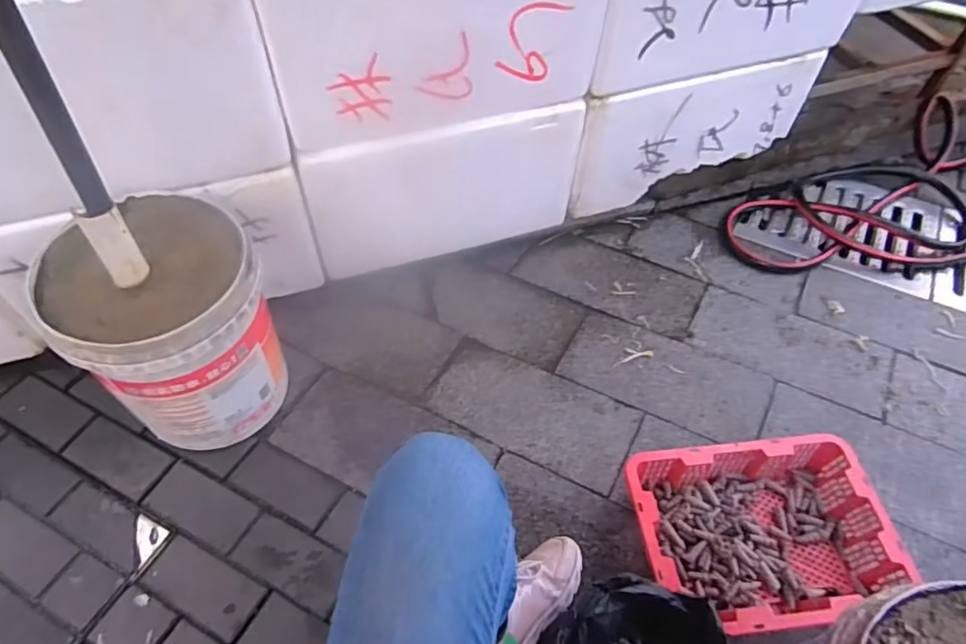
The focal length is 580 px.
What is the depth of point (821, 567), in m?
0.862
